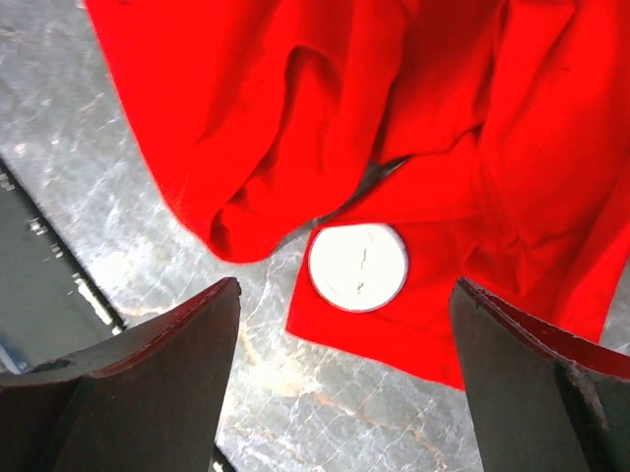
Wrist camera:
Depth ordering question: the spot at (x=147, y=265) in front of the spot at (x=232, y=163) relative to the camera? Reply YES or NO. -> NO
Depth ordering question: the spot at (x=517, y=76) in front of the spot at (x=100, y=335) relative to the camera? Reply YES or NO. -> YES
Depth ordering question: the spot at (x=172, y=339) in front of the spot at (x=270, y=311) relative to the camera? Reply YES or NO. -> YES
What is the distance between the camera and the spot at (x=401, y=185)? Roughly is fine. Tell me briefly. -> The camera depth at the spot at (x=401, y=185) is 7 in.
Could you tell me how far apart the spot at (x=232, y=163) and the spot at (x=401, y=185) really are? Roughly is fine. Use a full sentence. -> A straight line from the spot at (x=232, y=163) to the spot at (x=401, y=185) would be 3 in long.
